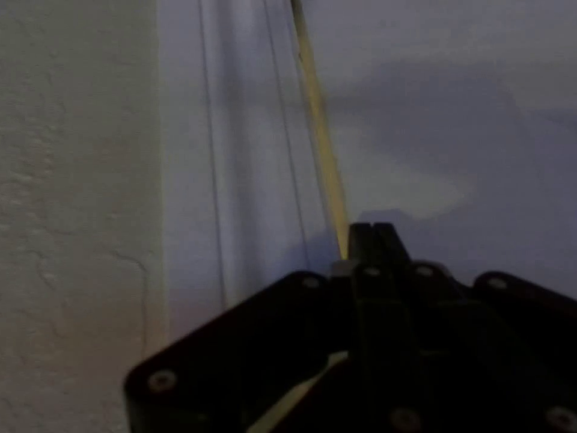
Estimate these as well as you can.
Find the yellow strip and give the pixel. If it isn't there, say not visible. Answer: (330, 157)
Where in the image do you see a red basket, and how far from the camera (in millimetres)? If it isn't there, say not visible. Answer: not visible
